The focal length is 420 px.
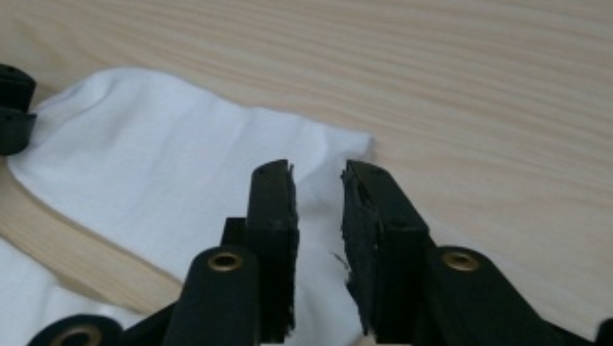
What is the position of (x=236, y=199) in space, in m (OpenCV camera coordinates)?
(-0.029, 0.011, 0.170)

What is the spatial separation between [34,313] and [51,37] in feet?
0.559

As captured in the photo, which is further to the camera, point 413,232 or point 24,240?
point 24,240

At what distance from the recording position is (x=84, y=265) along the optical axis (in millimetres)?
160

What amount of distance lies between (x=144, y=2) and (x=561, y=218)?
242 mm

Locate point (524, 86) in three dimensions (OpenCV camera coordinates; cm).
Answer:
(9.4, -3.8, 18.9)

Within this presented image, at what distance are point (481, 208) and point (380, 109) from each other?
2.34 inches

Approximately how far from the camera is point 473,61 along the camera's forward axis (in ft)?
0.655

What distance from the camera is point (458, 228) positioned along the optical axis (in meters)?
0.157

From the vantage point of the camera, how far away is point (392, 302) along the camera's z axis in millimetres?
73

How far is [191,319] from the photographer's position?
55 millimetres

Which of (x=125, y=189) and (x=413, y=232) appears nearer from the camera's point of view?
(x=413, y=232)

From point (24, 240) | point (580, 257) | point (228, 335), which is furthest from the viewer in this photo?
point (24, 240)

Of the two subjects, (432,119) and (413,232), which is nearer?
(413,232)

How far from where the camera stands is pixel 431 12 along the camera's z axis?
8.67 inches

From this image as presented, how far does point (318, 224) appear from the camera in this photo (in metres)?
0.161

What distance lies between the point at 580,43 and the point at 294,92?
0.435 feet

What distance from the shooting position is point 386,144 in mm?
179

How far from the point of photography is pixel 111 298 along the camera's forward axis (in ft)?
0.498

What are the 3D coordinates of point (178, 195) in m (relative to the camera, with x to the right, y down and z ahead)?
(-0.054, 0.009, 0.174)

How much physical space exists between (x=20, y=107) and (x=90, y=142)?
1.56 inches

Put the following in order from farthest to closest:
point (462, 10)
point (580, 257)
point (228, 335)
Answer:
point (462, 10) > point (580, 257) > point (228, 335)

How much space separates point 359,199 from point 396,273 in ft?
0.063
